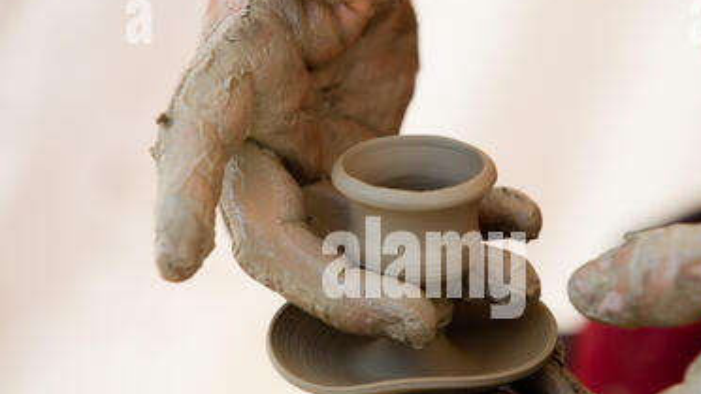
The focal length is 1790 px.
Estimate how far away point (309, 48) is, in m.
0.607
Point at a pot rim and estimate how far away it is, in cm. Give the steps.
Location: (413, 197)
Edges: (332, 180), (496, 178)
Size in pixels = √((496 − 332)² + (180 − 178)²) = 164 px
Real size ≈ 5.1 cm
Distance from the camera = focal length × real size / size in pixels = 1790 × 5.1 / 164 = 55.7 cm
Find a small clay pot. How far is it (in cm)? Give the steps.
Location: (415, 197)
Edges: (336, 187), (479, 202)
Size in pixels = √((479 − 336)² + (202 − 187)²) = 144 px
Real size ≈ 4.6 cm
Distance from the camera = focal length × real size / size in pixels = 1790 × 4.6 / 144 = 57.2 cm
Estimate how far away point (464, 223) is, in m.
0.568
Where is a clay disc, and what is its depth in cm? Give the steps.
Location: (407, 366)
Edges: (272, 359), (554, 344)
Size in pixels = √((554 − 272)² + (359 − 344)²) = 282 px
Real size ≈ 9.4 cm
Distance from the camera = focal length × real size / size in pixels = 1790 × 9.4 / 282 = 59.7 cm
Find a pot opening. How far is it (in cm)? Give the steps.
Location: (415, 164)
Edges: (345, 164), (485, 163)
Size in pixels = √((485 − 345)² + (164 − 163)²) = 140 px
Real size ≈ 4.6 cm
Distance from the camera = focal length × real size / size in pixels = 1790 × 4.6 / 140 = 58.8 cm
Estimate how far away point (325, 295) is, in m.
0.565
